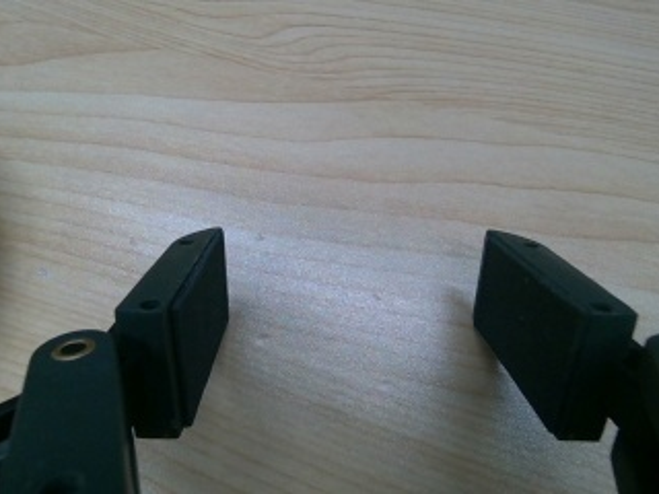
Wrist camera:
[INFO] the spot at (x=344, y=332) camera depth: 10.6 cm
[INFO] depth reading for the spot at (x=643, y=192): 12.9 cm
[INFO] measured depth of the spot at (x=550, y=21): 16.6 cm
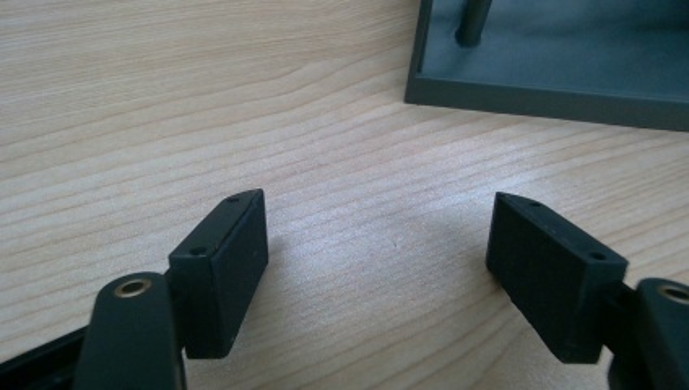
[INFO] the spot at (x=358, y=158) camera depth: 12.6 cm
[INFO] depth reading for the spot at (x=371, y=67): 14.8 cm
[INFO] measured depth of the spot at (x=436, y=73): 12.7 cm
